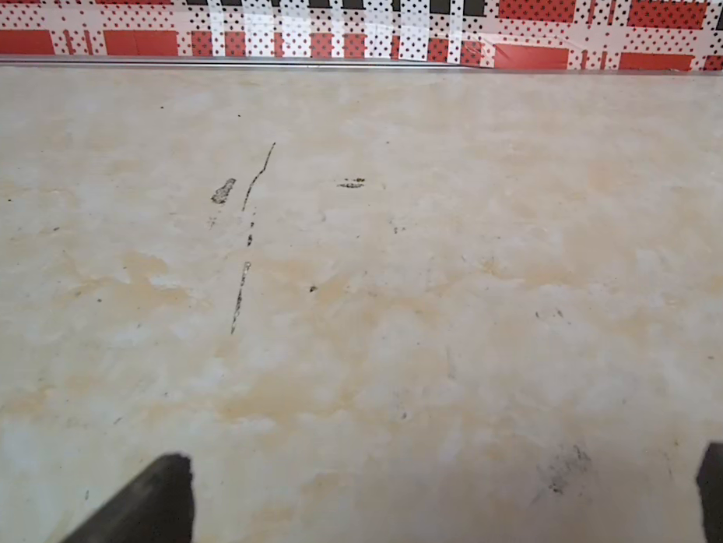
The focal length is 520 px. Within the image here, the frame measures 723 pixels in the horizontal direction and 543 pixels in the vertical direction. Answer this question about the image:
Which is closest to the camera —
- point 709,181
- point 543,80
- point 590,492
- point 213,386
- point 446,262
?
point 590,492

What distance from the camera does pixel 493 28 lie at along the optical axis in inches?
17.20

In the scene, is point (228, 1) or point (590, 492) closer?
point (590, 492)

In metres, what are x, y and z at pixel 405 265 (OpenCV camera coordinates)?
(0.025, -0.004, 0.274)

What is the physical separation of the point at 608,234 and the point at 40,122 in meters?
0.384

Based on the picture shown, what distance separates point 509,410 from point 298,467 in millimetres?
85

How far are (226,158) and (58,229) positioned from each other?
0.096 meters

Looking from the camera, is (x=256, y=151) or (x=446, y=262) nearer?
(x=446, y=262)

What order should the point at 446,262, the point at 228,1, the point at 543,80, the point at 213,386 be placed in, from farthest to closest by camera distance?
the point at 228,1
the point at 543,80
the point at 446,262
the point at 213,386

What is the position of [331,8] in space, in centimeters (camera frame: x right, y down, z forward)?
(-2.5, -22.4, 46.0)

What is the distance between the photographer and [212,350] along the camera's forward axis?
252 millimetres

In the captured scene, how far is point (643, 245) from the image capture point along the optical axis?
0.878ft

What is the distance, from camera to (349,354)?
0.799 feet

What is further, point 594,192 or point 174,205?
point 174,205

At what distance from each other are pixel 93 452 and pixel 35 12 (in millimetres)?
434

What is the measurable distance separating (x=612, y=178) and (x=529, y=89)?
113mm

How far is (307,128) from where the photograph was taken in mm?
367

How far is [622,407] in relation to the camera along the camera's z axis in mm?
212

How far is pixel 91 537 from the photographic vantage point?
0.274 feet

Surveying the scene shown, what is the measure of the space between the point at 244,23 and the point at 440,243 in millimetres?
317

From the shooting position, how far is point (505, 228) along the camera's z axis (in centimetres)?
28.6

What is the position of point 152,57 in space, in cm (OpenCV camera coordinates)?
(-18.9, -18.9, 50.2)

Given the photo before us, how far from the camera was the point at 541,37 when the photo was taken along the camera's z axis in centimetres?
43.1
